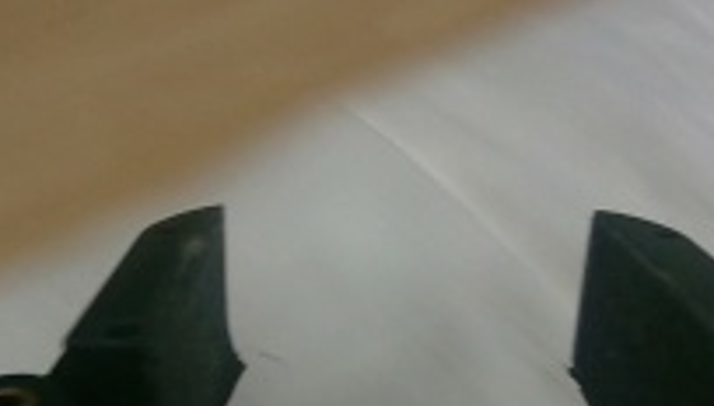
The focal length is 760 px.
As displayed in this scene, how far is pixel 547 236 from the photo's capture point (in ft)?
0.732

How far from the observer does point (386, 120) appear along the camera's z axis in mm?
257

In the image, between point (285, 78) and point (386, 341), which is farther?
point (285, 78)

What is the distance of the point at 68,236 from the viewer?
22.1 cm

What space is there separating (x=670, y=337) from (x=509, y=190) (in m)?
0.155

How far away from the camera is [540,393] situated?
0.620 ft

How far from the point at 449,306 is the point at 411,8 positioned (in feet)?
0.462

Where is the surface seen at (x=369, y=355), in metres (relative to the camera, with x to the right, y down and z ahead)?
(0.003, 0.040, 0.198)

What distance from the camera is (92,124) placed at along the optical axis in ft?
0.826

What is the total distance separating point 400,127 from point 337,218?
0.045 meters

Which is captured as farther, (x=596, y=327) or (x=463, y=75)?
(x=463, y=75)

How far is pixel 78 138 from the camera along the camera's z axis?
24.7cm

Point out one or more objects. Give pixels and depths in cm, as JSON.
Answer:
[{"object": "white garment", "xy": [642, 176], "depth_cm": 24.0}]

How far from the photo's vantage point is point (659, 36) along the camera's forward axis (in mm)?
292

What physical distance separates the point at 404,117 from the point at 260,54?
2.38 inches

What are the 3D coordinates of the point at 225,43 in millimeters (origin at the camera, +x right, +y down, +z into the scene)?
(-48, -58, 283)

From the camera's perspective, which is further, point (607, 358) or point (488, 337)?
point (488, 337)

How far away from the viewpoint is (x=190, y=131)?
0.825 feet
